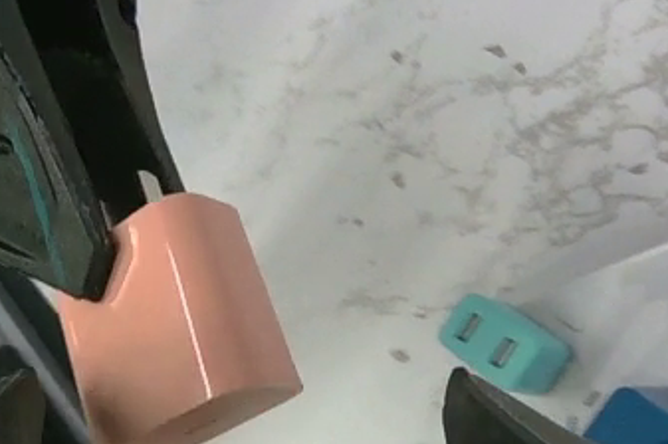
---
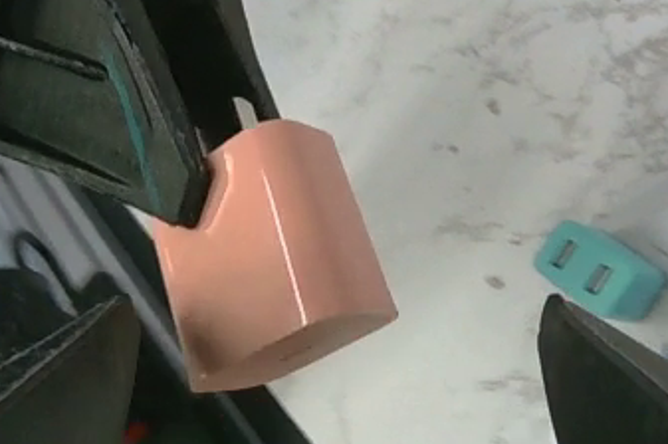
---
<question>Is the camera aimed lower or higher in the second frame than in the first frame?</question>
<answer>lower</answer>
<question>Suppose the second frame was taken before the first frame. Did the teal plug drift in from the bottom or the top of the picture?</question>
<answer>the top</answer>
